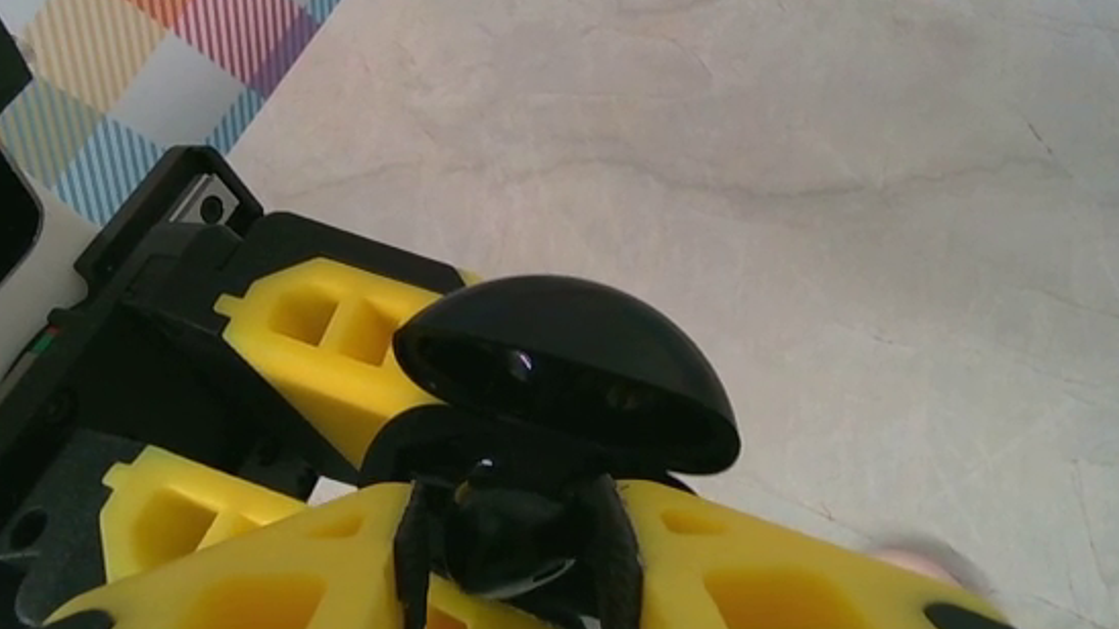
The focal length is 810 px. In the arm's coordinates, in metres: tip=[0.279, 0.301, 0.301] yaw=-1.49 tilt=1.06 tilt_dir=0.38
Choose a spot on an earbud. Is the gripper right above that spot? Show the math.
Earbud: at (540, 521)
Spot straight below the gripper: (519, 526)
Error right in the picture: about 0.003 m
Error up in the picture: about 0.000 m
Picture right, in the arm's axes = (cos(yaw), sin(yaw)) = (cos(-1.49), sin(-1.49)) = (0.081, -0.997)
Picture up, in the arm's axes = (-sin(yaw), cos(yaw)) = (0.997, 0.081)
Move = error right * picture right + error up * picture up = 0.003 * (0.081, -0.997) + 0.000 * (0.997, 0.081) = (0.000, -0.003) m
Target = tip + move = (0.279, 0.301) + (0.000, -0.003) = (0.279, 0.298) m
Length of the move = sqrt(0.000^2 + (-0.003)^2) = 0.003 m
Lined up (within 0.02 m)? 0.003 < 0.02, so yes
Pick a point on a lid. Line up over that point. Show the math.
Lid: at (570, 372)
Spot straight below the gripper: (519, 526)
Error right in the picture: about 0.007 m
Error up in the picture: about 0.019 m
Picture right, in the arm's axes = (cos(yaw), sin(yaw)) = (cos(-1.49), sin(-1.49)) = (0.081, -0.997)
Picture up, in the arm's axes = (-sin(yaw), cos(yaw)) = (0.997, 0.081)
Move = error right * picture right + error up * picture up = 0.007 * (0.081, -0.997) + 0.019 * (0.997, 0.081) = (0.020, -0.005) m
Target = tip + move = (0.279, 0.301) + (0.020, -0.005) = (0.299, 0.296) m
Length of the move = sqrt(0.020^2 + (-0.005)^2) = 0.021 m
Lined up before moving (within 0.02 m)? 0.021 >= 0.02, so no
